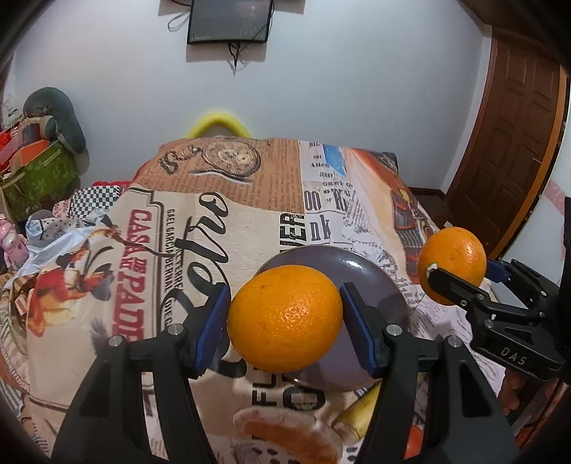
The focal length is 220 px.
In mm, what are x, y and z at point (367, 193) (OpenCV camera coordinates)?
(168, -75, 430)

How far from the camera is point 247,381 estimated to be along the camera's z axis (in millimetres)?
171

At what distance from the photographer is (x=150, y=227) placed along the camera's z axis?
291 millimetres

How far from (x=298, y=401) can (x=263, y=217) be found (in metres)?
0.27

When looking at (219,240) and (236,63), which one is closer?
(219,240)

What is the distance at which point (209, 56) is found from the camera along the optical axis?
805mm

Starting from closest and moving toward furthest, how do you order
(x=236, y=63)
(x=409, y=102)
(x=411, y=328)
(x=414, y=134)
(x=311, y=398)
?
(x=311, y=398), (x=411, y=328), (x=236, y=63), (x=409, y=102), (x=414, y=134)

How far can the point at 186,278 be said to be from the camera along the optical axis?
9.24 inches

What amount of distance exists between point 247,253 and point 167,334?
23.0 cm

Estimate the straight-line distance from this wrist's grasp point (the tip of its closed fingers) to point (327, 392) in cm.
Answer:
13.6

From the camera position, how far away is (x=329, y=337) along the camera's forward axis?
94 mm

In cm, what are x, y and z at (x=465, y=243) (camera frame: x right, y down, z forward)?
(14.4, 1.1, 13.3)

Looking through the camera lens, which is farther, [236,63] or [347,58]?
[347,58]

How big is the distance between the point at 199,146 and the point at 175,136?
0.83 metres

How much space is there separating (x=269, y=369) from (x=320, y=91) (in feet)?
4.33

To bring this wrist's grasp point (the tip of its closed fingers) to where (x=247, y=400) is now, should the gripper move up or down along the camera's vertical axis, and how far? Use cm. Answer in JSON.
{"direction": "down", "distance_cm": 12.3}

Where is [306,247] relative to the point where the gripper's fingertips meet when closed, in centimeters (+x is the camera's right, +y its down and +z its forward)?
(2.7, -1.1, 16.9)

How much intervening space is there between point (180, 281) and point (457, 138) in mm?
2335

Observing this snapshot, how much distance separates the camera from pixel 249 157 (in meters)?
0.46

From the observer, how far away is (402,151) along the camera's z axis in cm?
147.1

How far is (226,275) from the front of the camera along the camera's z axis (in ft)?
0.85

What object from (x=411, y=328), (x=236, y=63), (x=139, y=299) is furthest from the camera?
(x=236, y=63)

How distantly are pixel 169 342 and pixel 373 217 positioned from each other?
396 mm

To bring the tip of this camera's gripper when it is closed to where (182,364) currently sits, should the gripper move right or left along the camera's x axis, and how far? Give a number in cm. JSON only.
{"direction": "left", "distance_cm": 3.5}

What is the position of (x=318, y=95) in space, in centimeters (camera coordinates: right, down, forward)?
(18.5, -77.6, 108.5)

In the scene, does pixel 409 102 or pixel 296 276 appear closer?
pixel 296 276

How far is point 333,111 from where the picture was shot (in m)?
1.17
